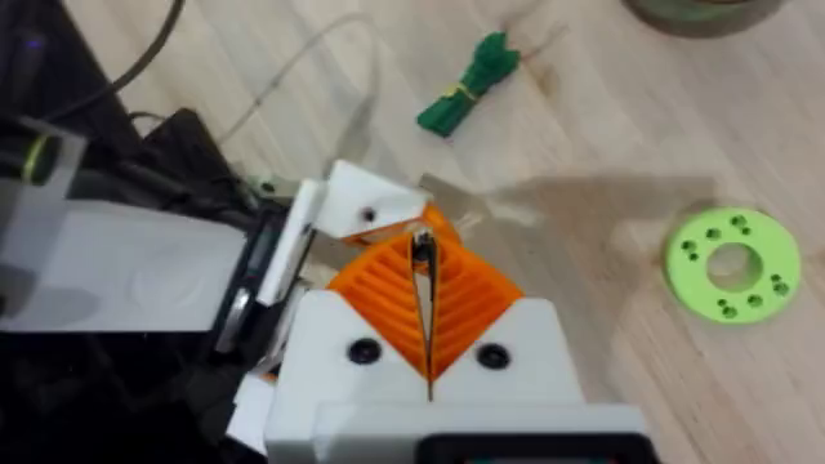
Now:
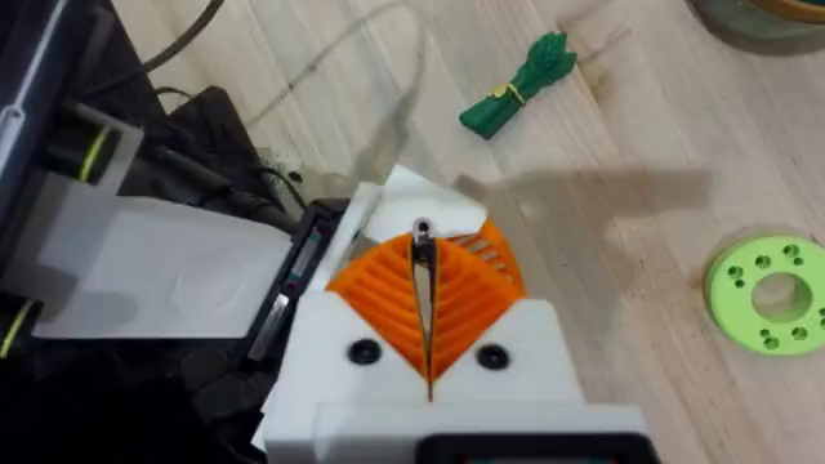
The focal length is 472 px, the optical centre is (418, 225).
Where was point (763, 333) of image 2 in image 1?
[721, 303]
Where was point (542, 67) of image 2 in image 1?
[488, 66]
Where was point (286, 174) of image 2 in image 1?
[258, 185]
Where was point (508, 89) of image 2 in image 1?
[458, 89]
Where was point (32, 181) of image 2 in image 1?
out of view
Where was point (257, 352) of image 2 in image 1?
[223, 345]
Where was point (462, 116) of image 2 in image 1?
[419, 118]
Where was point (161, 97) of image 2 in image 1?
[135, 121]
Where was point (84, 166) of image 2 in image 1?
[26, 169]
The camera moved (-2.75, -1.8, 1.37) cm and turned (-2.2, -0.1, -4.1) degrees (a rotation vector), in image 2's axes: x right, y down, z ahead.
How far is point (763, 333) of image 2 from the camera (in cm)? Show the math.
Match in image 1: (721, 303)
Lens distortion: small
With the camera's turn undone = (721, 303) rotated by (2.2, 0.1, 4.1) degrees = (715, 306)
Shift in x = 715 − 763 = -48 px
Pixels from centre = 715 − 418 = 297 px
Depth = (focal length × move right − pixels from centre × move ahead) / shift = (472 × (-2.75) − 297 × 1.37) / (-48) = (-1298 − 406.89) / (-48) = -1704.89 / (-48) = 35.5 cm
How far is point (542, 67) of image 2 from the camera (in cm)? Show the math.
Match in image 1: (488, 66)
Lens distortion: small
With the camera's turn undone = (488, 66) rotated by (2.2, 0.1, 4.1) degrees = (502, 51)
Shift in x = 502 − 542 = -40 px
Pixels from centre = 502 − 418 = 84 px
Depth = (focal length × move right − pixels from centre × move ahead) / shift = (472 × (-2.75) − 84 × 1.37) / (-40) = (-1298 − 115.08) / (-40) = -1413.08 / (-40) = 35.3 cm
